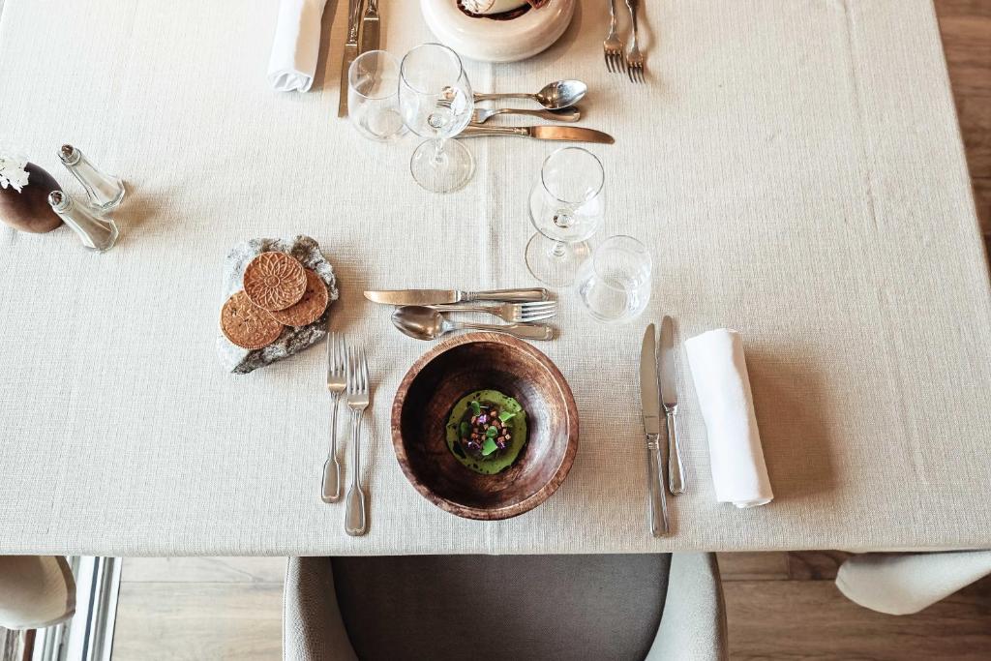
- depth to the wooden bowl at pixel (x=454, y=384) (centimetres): 89
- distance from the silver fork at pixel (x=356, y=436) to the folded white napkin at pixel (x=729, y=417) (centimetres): 39
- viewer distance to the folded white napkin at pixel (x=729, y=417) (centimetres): 87
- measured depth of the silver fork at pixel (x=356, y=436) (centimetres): 88
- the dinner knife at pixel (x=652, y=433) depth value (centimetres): 88
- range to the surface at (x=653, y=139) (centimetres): 98
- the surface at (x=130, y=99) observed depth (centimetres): 99
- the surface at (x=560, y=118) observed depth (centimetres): 98
